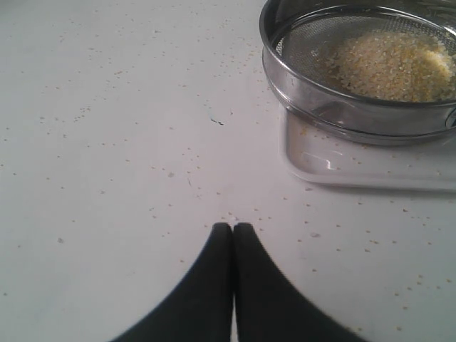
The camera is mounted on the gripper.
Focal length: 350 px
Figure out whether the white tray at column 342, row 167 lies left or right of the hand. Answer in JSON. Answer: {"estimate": "right"}
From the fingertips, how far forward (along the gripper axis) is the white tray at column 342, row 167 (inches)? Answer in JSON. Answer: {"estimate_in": 6.0}
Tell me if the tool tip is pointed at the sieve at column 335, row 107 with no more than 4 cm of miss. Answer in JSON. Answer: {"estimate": false}
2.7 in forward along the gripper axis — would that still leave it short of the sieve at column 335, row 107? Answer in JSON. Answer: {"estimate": true}
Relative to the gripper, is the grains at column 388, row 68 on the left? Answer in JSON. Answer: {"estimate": false}
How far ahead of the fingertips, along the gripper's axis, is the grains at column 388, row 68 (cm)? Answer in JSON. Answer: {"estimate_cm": 20.8}
